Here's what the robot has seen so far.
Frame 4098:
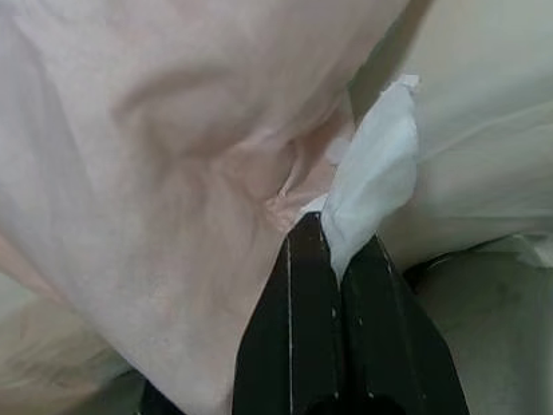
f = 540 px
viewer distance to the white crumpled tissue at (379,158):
85 millimetres
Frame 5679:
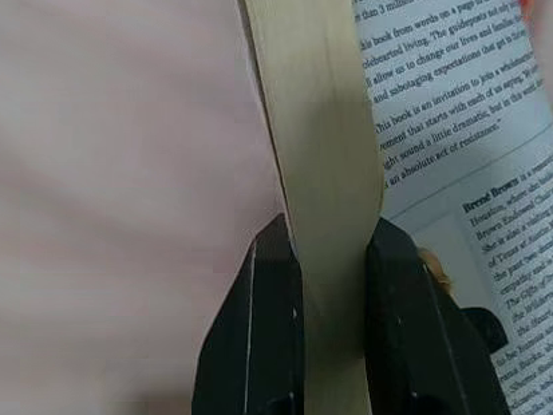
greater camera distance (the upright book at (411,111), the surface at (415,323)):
The upright book at (411,111)
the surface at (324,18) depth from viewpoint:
87 millimetres
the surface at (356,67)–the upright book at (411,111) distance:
37 millimetres
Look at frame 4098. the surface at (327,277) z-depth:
82 millimetres
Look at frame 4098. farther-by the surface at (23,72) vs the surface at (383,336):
61 millimetres
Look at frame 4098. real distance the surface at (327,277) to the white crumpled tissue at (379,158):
20 millimetres
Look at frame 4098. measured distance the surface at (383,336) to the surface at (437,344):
9 millimetres
